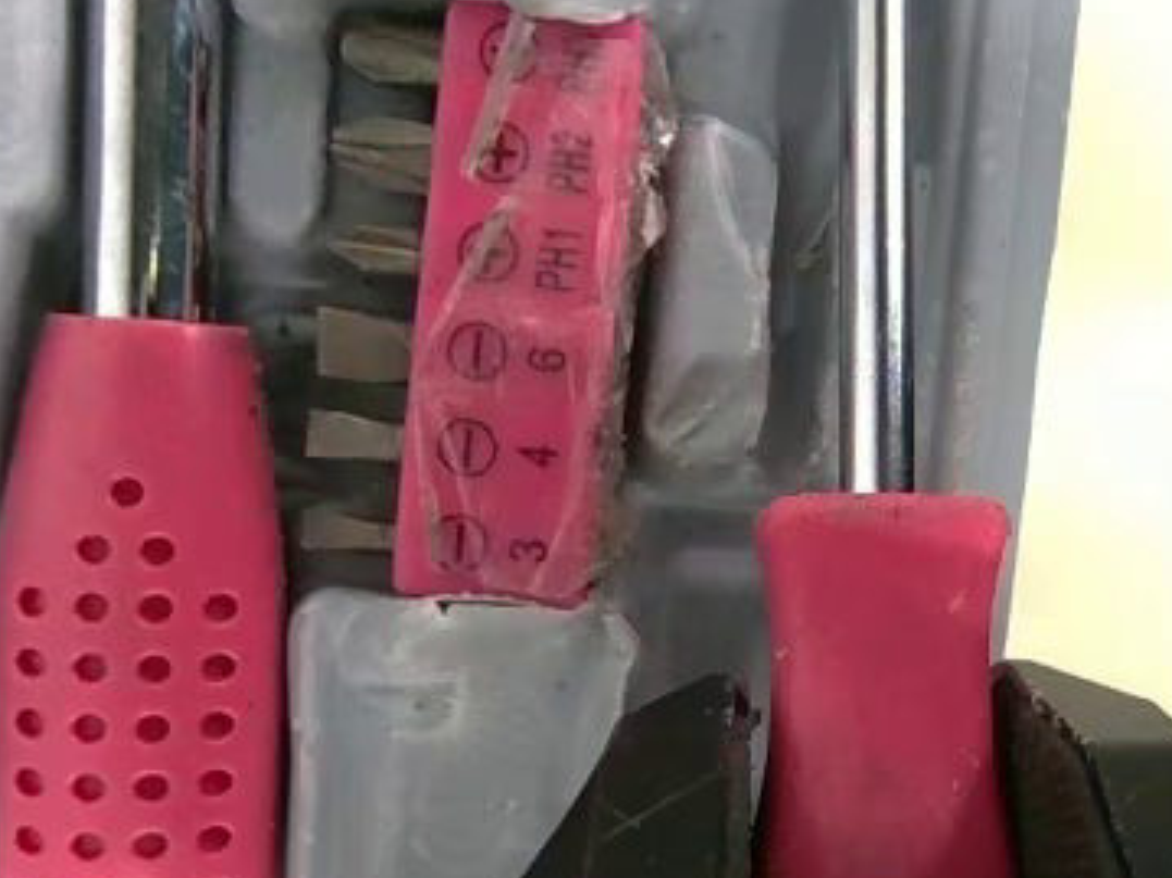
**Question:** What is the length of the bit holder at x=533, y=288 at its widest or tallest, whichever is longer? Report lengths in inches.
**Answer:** It measures roughly 1.8 in.

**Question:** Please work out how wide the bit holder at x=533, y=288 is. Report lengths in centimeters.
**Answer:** Probably around 1.7 cm.

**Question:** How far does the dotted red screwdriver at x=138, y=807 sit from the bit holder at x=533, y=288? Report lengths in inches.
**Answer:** Approximately 2.0 in.

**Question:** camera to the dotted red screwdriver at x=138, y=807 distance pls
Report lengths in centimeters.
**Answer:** Its depth is about 9.6 cm.

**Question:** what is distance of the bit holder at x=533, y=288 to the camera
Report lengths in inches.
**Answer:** 4.0 in from the camera.

